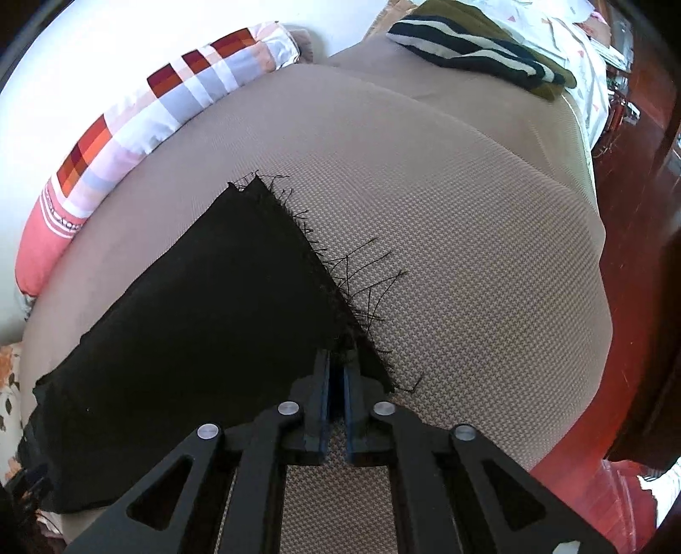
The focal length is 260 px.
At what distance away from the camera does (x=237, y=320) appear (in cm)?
15.2

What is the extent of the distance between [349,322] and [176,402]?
127 mm

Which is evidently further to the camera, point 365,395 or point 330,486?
point 330,486

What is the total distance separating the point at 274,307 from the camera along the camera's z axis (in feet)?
0.499

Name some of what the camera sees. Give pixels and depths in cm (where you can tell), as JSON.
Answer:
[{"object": "frayed hem", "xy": [341, 277], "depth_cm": 15.8}, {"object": "red-brown wooden floor", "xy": [639, 256]}, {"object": "checked pillow", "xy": [128, 124]}]

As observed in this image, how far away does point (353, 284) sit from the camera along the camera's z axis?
0.155 m

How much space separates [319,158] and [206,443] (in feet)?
0.735

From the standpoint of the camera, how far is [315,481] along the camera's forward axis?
0.111m

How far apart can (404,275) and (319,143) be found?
163 mm

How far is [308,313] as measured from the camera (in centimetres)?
14.7

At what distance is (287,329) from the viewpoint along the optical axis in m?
0.145

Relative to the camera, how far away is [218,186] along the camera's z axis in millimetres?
236

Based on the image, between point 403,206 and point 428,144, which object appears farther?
point 428,144

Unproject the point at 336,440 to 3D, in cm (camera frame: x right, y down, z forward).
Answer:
(-0.1, 7.7, 11.8)

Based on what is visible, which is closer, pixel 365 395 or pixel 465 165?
pixel 365 395

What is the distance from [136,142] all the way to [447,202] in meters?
0.525

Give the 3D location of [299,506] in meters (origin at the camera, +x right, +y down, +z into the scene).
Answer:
(-0.021, 0.117, 0.105)

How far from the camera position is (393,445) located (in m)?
0.063
